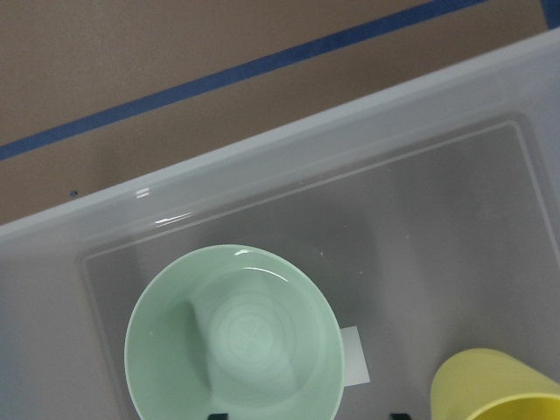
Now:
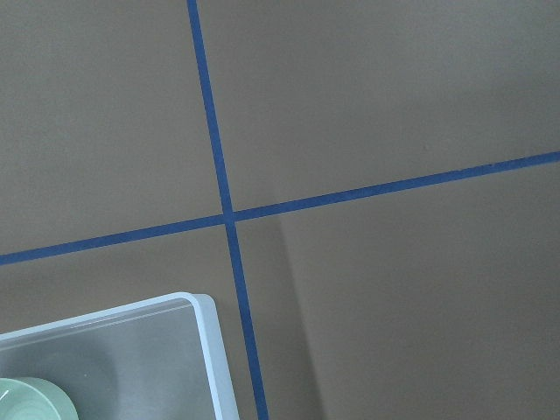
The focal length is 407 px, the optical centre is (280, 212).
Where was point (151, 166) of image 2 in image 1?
out of view
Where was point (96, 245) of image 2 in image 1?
[315, 53]
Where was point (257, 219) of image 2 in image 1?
out of view
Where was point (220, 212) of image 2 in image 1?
out of view
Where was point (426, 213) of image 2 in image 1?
out of view
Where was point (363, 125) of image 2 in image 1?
out of view
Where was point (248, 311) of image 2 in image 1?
out of view
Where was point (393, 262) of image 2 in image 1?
out of view
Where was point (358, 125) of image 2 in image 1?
out of view
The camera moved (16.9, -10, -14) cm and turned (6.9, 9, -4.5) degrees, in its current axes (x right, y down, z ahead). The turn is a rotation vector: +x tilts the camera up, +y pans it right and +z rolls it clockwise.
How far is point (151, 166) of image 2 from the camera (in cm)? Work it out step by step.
Same point in image 1: out of view, so can't triangulate
Depth by eye ≈ 41.1 cm
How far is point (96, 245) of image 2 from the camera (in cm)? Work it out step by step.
Same point in image 1: (315, 53)
Lens distortion: small
With the camera's turn undone = (315, 53) rotated by (-6.9, -9, 4.5) degrees = (261, 108)
Shift in x = 261 - 96 = 165 px
Pixels from centre = 261 - 280 = -19 px
Depth = (focal length × move right - pixels from centre × move ahead) / shift = (407 × 16.9 - (-19) × (-14)) / 165 = (6878.3 - 266) / 165 = 6612.3 / 165 = 40.1 cm
